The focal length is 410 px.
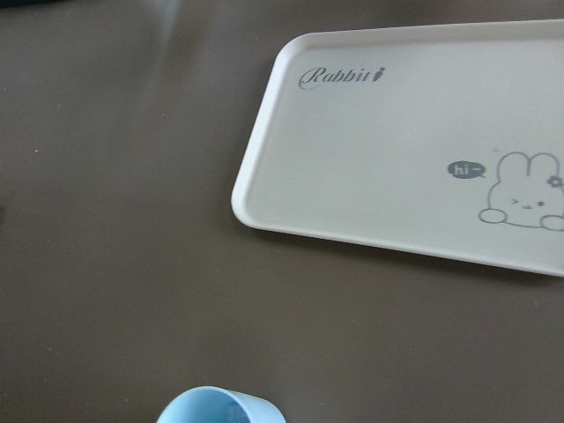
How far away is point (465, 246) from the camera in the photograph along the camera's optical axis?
1.032 ft

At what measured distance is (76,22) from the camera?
634 mm

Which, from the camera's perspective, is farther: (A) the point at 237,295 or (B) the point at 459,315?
(A) the point at 237,295

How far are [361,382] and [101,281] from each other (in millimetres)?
282

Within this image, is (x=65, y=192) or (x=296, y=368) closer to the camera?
(x=296, y=368)

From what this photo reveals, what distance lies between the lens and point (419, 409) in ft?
0.943

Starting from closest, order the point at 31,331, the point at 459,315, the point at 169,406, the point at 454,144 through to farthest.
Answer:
the point at 169,406 < the point at 459,315 < the point at 454,144 < the point at 31,331

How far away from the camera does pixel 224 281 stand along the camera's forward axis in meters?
0.378

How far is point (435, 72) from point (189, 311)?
320 millimetres

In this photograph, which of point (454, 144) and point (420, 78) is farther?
point (420, 78)

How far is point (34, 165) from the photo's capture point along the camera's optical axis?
1.764 feet

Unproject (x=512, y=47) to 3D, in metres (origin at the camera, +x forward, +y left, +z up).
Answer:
(0.362, -0.204, 0.145)

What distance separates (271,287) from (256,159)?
133 mm

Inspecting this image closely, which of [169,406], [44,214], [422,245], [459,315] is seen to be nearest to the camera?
[169,406]

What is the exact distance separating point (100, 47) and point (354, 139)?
422mm

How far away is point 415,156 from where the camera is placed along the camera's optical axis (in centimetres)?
35.7

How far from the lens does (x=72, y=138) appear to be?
1.739ft

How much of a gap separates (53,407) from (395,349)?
32.9cm

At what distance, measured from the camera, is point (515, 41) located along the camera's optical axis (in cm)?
36.3

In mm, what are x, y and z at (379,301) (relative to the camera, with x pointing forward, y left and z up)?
(323, -76, -73)

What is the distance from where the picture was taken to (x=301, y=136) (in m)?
0.406

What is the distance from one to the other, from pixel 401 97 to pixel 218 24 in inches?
10.44

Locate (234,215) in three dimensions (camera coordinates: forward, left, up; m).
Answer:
(0.400, 0.047, -0.005)
